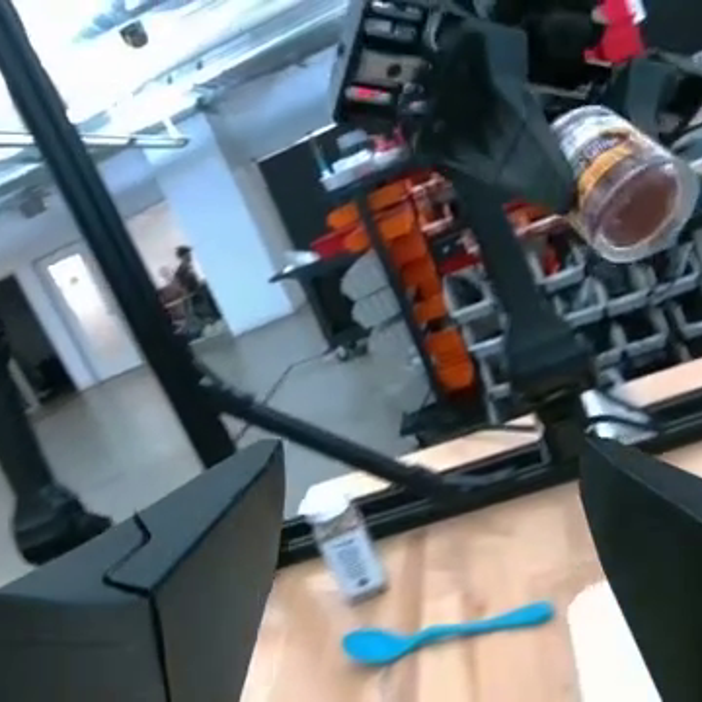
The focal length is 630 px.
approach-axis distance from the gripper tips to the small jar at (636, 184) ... 12.3 centimetres
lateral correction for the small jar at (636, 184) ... right
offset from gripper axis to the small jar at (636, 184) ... 7.9 centimetres to the right, then 3.5 centimetres up
